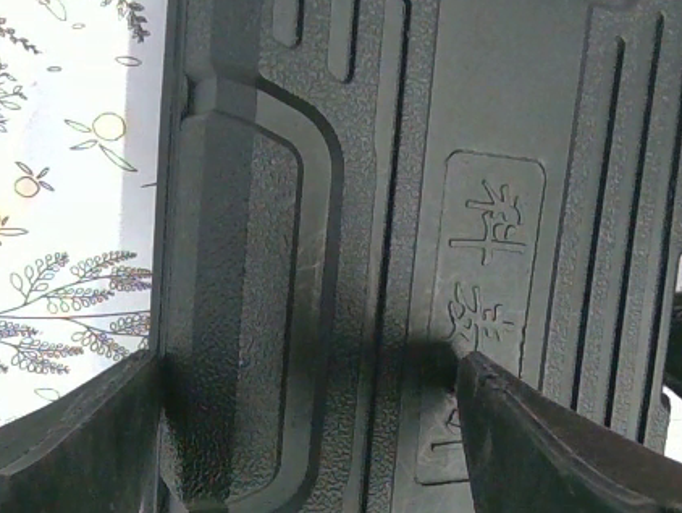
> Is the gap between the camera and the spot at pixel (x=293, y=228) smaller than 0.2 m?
yes
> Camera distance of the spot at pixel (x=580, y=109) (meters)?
0.155
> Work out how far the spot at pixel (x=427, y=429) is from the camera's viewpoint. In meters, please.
0.144
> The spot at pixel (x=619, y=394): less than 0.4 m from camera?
yes
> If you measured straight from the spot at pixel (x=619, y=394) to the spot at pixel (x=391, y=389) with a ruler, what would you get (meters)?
0.071
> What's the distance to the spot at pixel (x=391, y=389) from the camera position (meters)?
0.139
